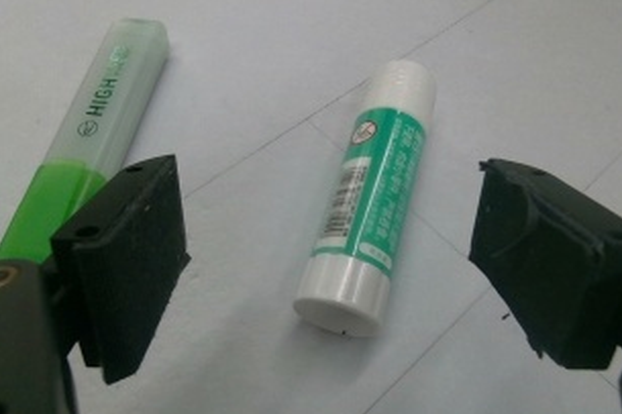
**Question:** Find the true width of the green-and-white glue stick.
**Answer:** 2.2 cm

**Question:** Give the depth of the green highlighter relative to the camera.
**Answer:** 15.5 cm

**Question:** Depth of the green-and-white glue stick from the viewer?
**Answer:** 12.8 cm

